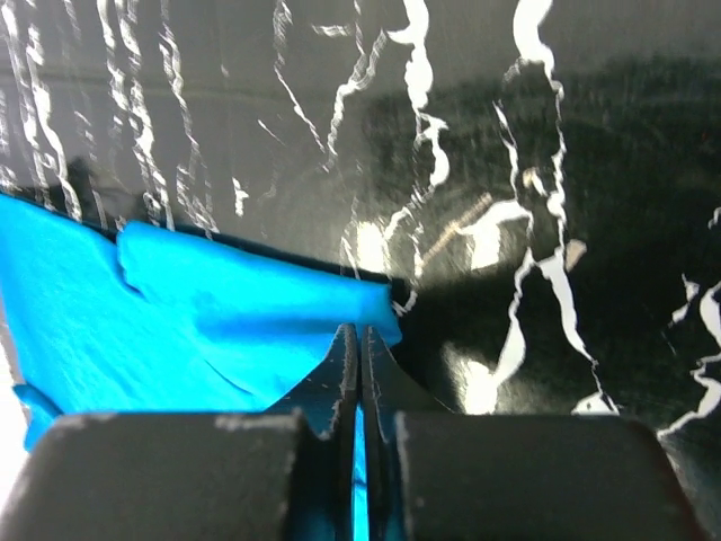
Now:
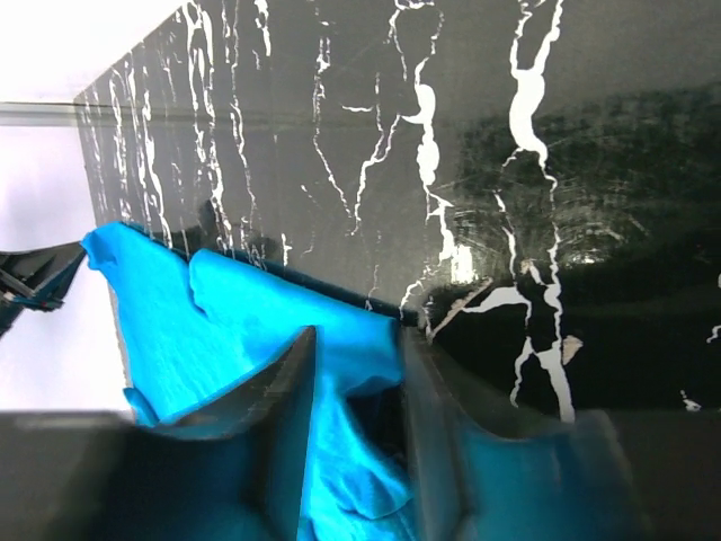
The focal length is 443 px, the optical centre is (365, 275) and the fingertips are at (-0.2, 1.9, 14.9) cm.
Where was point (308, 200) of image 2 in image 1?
[268, 137]
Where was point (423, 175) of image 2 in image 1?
[411, 94]
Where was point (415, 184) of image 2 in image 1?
[402, 105]
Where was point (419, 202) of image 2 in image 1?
[407, 124]
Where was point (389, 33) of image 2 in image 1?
out of view
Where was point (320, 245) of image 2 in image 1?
[284, 186]
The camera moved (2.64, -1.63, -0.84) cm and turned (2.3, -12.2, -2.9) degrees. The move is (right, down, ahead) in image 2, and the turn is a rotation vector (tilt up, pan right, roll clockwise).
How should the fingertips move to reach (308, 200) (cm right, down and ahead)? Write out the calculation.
In image 1: (268, 137)
Lens distortion: small
With the camera's turn undone = (268, 137) rotated by (-2.3, 12.2, 2.9) degrees = (371, 157)
Parallax in x = 371 − 308 = 63 px
Pixels from centre = 371 − 365 = 6 px
Depth = (focal length × move right − pixels from centre × move ahead) ÷ parallax = (443 × 2.64 − 6 × (-0.84)) ÷ 63 = (1169.52 − (-5.04)) ÷ 63 = 1174.56 ÷ 63 = 18.6 cm
Right of the camera = (x − centre x) × depth ÷ focal length = (308 − 365) × 18.6 ÷ 443 = -2.4 cm
Down from the camera = (y − centre y) × depth ÷ focal length = (200 − 275) × 18.6 ÷ 443 = -3.1 cm
From the fingertips = (right, down, depth) − fingertips = (-2.4, -3.1, 18.6) − (-0.2, 1.9, 14.9) = (-2.2, -5.0, 3.7) cm
Between the fingers? no
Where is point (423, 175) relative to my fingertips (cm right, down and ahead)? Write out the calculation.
In image 1: (411, 94)
Lens distortion: small
With the camera's turn undone = (411, 94) rotated by (-2.3, 12.2, 2.9) degrees = (518, 111)
Parallax in x = 518 − 423 = 95 px
Pixels from centre = 518 − 365 = 153 px
Depth = (focal length × move right − pixels from centre × move ahead) ÷ parallax = (443 × 2.64 − 153 × (-0.84)) ÷ 95 = (1169.52 − (-128.52)) ÷ 95 = 1298.04 ÷ 95 = 13.7 cm
Right of the camera = (x − centre x) × depth ÷ focal length = (423 − 365) × 13.7 ÷ 443 = 1.8 cm
Down from the camera = (y − centre y) × depth ÷ focal length = (175 − 275) × 13.7 ÷ 443 = -3.1 cm
From the fingertips = (right, down, depth) − fingertips = (1.8, -3.1, 13.7) − (-0.2, 1.9, 14.9) = (2.0, -5.0, -1.2) cm
Between the fingers? no
